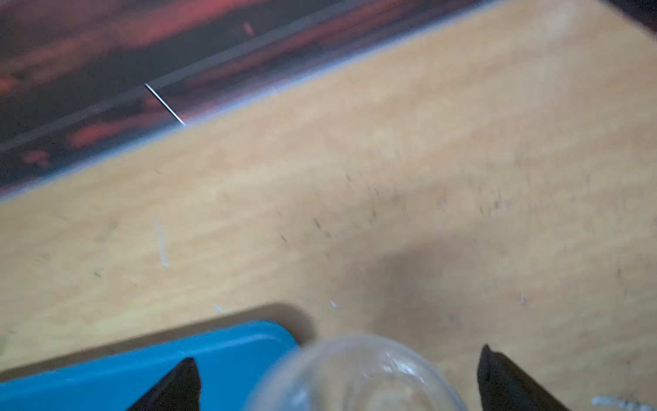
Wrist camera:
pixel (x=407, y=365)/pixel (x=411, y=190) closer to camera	Pixel (x=407, y=365)
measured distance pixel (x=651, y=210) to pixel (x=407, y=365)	18 centimetres
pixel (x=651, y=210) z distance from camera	18 centimetres
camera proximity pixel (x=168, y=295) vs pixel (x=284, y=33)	Pixel (x=168, y=295)
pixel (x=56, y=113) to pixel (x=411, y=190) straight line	40 centimetres
